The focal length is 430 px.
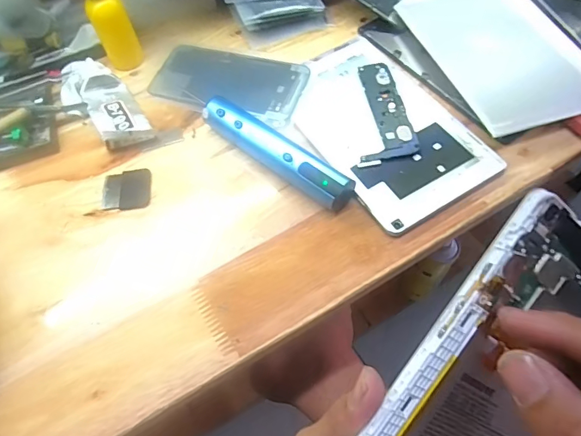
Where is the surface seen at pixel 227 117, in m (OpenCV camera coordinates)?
(-0.055, -0.086, 0.370)

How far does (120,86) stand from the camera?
1.386 feet

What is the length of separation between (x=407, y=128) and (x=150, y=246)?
242mm

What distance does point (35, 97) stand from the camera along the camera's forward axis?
16.13 inches

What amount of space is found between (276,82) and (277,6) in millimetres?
90

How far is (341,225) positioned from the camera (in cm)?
34.4

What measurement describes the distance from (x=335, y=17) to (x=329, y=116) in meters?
0.140

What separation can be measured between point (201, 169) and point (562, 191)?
0.895 meters

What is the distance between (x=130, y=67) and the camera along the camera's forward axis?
0.450 m

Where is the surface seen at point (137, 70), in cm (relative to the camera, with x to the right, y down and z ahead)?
(-15.9, -15.4, 44.4)

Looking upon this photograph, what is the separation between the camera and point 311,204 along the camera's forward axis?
0.355 meters

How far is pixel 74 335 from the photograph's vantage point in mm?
311

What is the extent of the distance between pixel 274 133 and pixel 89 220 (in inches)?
6.81

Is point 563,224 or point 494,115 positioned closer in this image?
point 563,224

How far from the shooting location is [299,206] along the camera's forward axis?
0.355 metres

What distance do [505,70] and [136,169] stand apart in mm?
347

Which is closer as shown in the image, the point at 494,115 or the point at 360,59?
the point at 494,115

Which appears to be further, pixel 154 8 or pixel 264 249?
pixel 154 8

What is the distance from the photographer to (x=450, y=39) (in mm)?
424

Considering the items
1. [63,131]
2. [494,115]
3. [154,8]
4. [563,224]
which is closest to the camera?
[563,224]

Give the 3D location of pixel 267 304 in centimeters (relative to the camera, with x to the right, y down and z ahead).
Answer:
(-1.7, 6.3, 31.5)

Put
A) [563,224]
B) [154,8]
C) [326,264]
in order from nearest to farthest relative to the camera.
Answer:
[563,224], [326,264], [154,8]

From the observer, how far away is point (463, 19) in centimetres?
43.2
